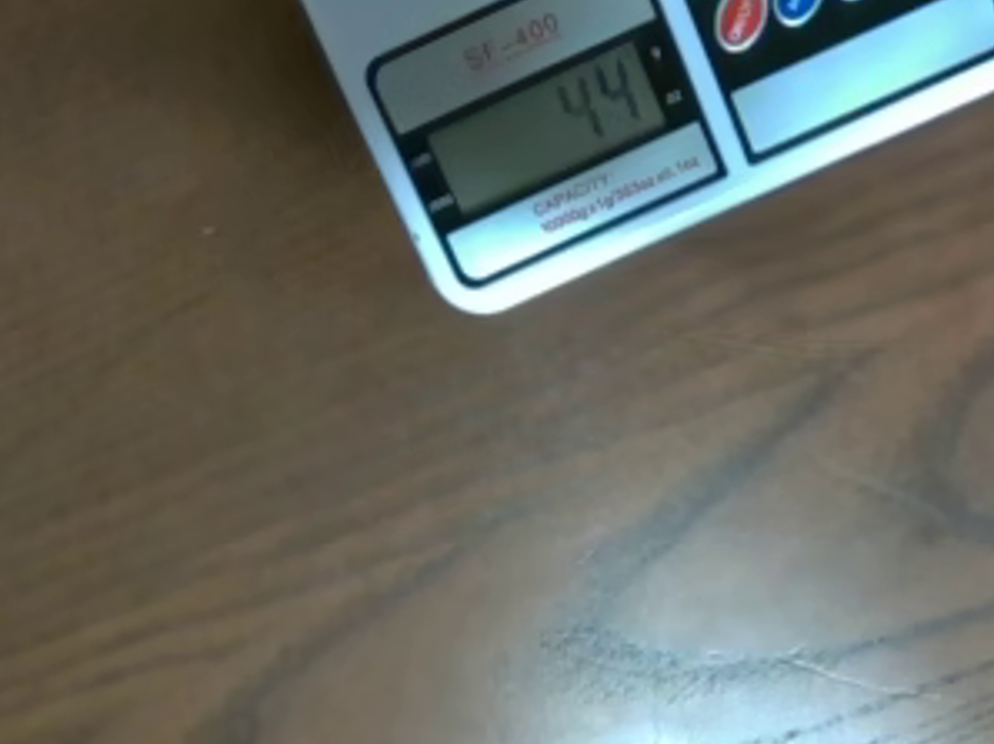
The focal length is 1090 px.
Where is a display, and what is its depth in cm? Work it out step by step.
Pixel: (582, 115)
Edge pixels: (444, 175), (647, 83)
Apparent span = √((647 - 444)² + (175 - 83)²) = 223 px
True span ≈ 5.1 cm
Distance = focal length · true span / apparent span = 1090 · 5.1 / 223 = 24.9 cm
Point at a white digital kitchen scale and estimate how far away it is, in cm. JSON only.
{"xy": [612, 58], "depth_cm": 24.7}
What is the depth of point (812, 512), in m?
0.280
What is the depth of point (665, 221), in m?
0.255
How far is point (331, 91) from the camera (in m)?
0.265
